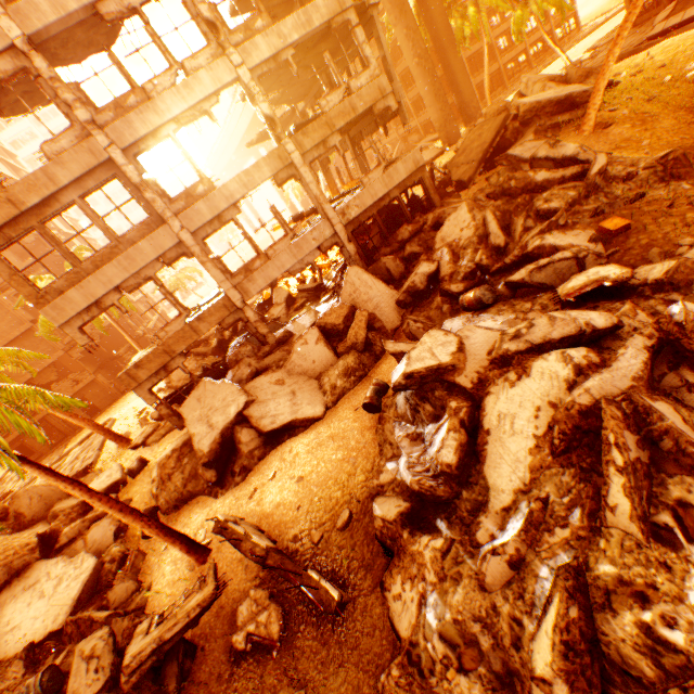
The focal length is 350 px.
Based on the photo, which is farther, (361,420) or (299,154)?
(299,154)

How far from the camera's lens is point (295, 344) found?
12891 millimetres

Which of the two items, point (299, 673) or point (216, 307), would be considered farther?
point (216, 307)

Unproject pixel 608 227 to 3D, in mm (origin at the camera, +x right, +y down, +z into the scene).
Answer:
(6326, -2895, 8383)

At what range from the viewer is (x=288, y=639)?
6328 millimetres

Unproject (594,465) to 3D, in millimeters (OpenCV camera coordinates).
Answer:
(3146, 1508, 4406)

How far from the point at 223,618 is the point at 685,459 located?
8703mm

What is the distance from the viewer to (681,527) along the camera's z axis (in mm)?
3516

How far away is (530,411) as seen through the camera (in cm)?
539

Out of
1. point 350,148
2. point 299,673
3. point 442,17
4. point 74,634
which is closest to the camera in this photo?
point 299,673

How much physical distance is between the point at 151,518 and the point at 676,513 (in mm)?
9947

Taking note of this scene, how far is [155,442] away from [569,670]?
57.2 ft

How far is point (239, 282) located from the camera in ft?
43.5

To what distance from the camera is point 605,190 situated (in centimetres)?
992

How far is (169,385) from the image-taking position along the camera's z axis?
21.5m

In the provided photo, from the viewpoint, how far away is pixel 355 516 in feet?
24.6

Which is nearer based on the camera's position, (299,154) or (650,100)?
(299,154)

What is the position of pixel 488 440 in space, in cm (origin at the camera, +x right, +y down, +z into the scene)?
(243, 161, 596)

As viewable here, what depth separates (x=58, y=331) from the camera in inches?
1243

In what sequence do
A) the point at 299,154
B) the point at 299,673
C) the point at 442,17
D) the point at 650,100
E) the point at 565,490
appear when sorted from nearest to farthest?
the point at 565,490, the point at 299,673, the point at 299,154, the point at 650,100, the point at 442,17

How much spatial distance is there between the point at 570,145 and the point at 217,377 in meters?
16.7

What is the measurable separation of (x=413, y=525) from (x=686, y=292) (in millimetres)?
6370

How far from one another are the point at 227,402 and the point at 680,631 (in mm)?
11096
